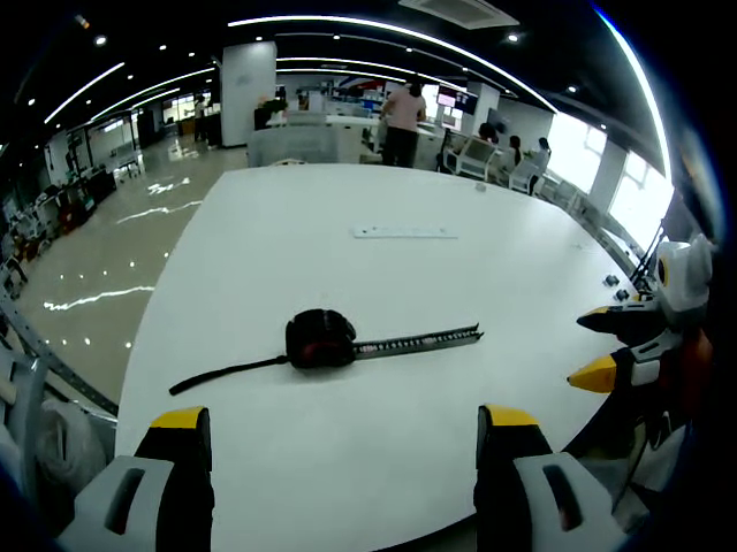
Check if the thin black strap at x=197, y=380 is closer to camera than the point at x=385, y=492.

No.

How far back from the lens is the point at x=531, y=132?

Around 328.2 centimetres.

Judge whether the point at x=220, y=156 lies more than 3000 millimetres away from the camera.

Yes.

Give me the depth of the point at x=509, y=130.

Around 305.1 centimetres.

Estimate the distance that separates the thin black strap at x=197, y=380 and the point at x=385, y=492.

Around 28.5 centimetres.

